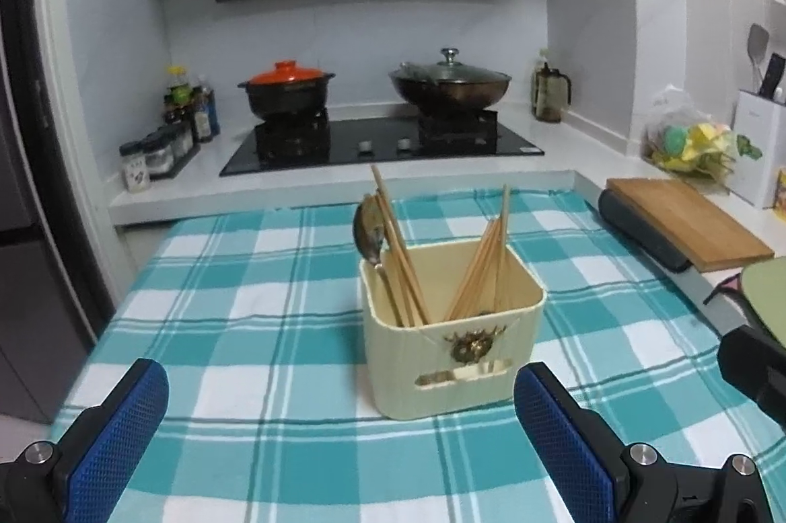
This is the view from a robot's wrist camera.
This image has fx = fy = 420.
> Which of the red-lidded pot and the spoon at (366, 233) is at the greater distance from the camera?
red-lidded pot
> Say how far the red-lidded pot at (291, 91) is from the spoon at (366, 233). In inches, please. Leave out the unit.
26.3
> Measure the width of the red-lidded pot from the image. In inches, please. Leave out the unit.
8.2
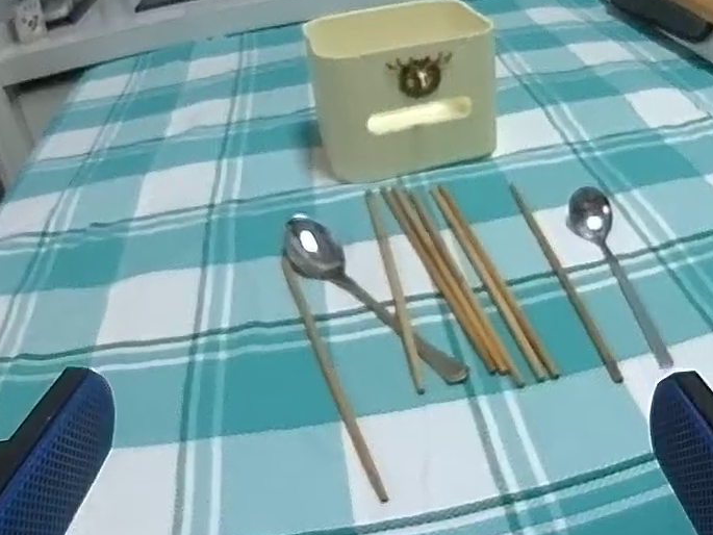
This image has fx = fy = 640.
> Say how far the cream utensil holder box at (403, 78) is from the wooden chopstick at (293, 281). In inches, please. Leave out the unit.
7.7
> Measure the width of the cream utensil holder box at (403, 78) from the image. In inches, please. Leave out the unit.
6.4
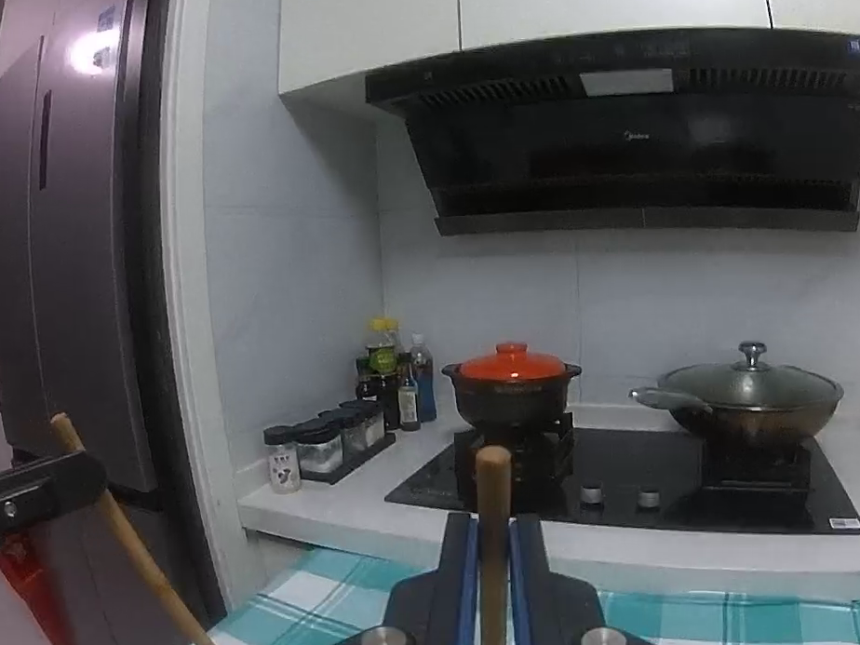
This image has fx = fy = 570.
> Say how far the red-lidded pot at (517, 385) is from the stove at (682, 482). In inches, please. Leave out the unit.
12.7
